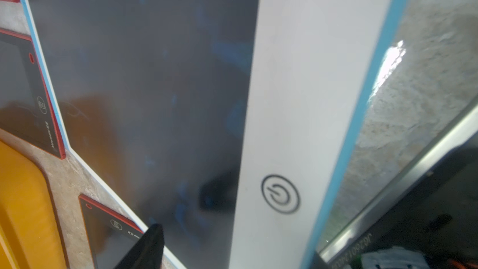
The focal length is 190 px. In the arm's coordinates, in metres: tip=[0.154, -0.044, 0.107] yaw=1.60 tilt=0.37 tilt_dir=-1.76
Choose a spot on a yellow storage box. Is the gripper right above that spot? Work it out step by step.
Yellow storage box: at (11, 244)
Going straight down, the gripper lands at: (226, 234)
Offset right in the image ≈ -0.354 m
Offset up in the image ≈ -0.190 m
Image right, in the arm's axes = (cos(yaw), sin(yaw)) = (cos(1.60), sin(1.60)) = (-0.029, 1.000)
Image up, in the arm's axes = (-sin(yaw), cos(yaw)) = (-1.000, -0.029)
Move = offset right * image right + offset up * image up = -0.354 * (-0.029, 1.000) + (-0.190) * (-1.000, -0.029) = (0.200, -0.348) m
Target = tip + move = (0.154, -0.044) + (0.200, -0.348) = (0.354, -0.392) m
Distance to move = sqrt(0.200^2 + (-0.348)^2) = 0.401 m
Lined up (within 0.02 m)? 0.401 >= 0.02, so no
